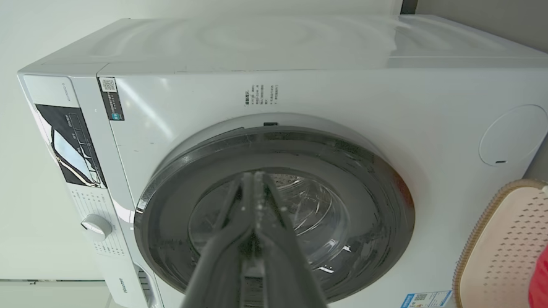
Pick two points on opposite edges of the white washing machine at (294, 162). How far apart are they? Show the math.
Actual span ≈ 85.0 cm
Opposite edges: (59, 164), (529, 162)
Apparent span = √((529 - 59)² + (164 - 162)²) = 470 px
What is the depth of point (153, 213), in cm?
50.7
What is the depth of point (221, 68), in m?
0.435
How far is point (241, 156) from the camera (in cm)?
44.8
